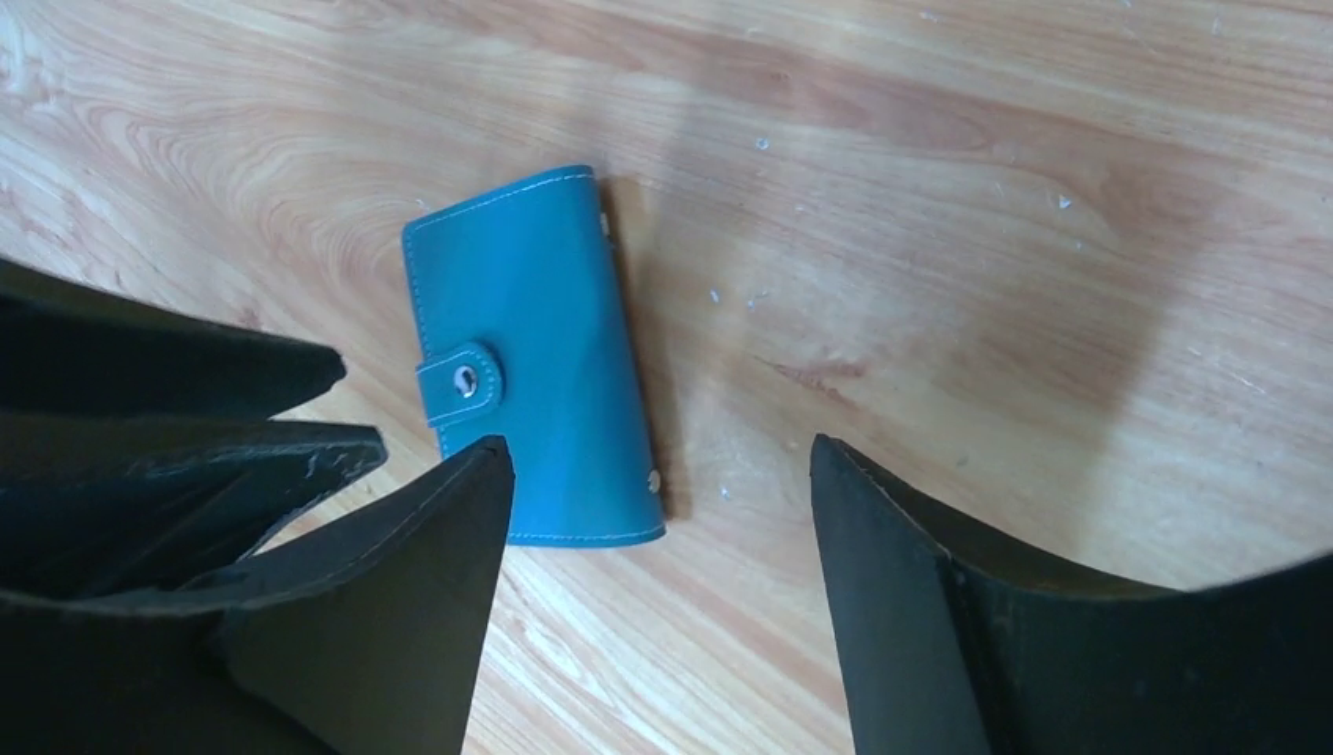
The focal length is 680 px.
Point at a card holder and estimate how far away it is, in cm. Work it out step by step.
Pixel: (525, 373)
Edges: (490, 192), (562, 546)
Apparent span = √((562 − 490)² + (546 − 192)²) = 361 px
Real span ≈ 10.5 cm
Depth = focal length × real span ÷ apparent span = 680 × 10.5 ÷ 361 = 19.8 cm
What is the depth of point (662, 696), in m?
0.208
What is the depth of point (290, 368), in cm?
18.1
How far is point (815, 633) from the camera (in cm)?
17.9
